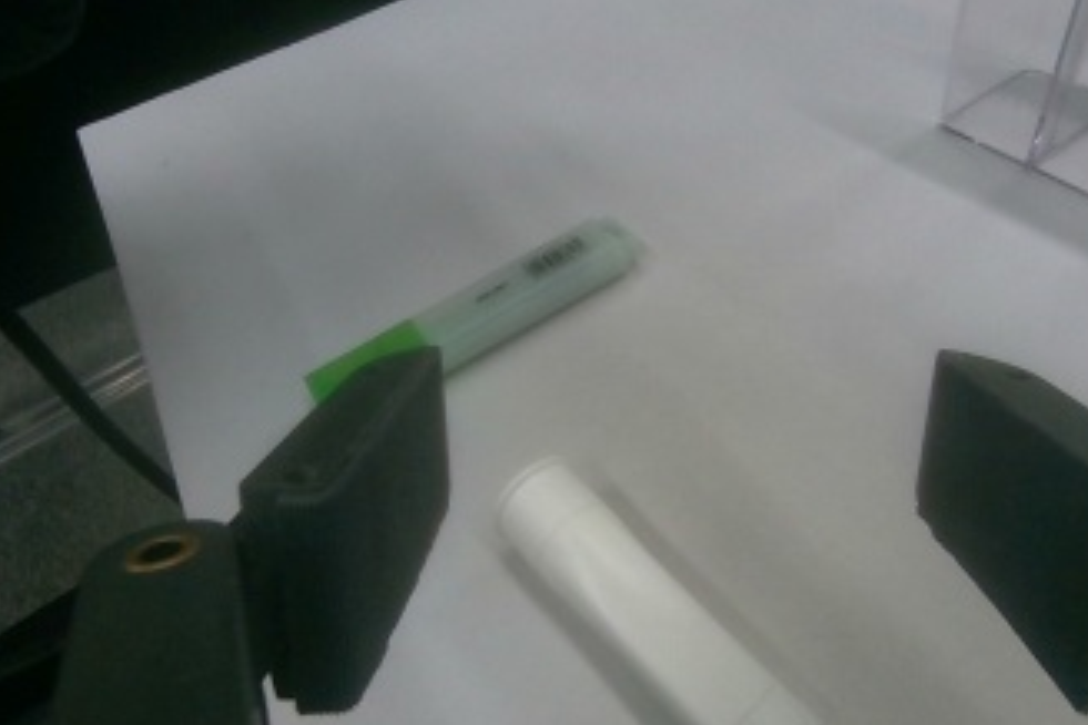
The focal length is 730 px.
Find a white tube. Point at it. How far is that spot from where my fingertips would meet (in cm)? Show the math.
Where the fingertips would meet: at (675, 385), depth: about 11.2 cm
White tube: at (647, 606), depth: about 16.1 cm
Ahead = object depth - fingertip depth = 16.1 - 11.2 = 4.9 cm
Right of the fingertips: about -0.2 cm
Down from the fingertips: about 5.2 cm
Total distance = sqrt(ahead^2 + right^2 + down^2) = sqrt(4.9^2 + (-0.2)^2 + 5.2^2) = 7.1 cm
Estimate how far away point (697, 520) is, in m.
0.196
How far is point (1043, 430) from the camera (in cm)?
7.9
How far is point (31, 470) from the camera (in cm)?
117.7
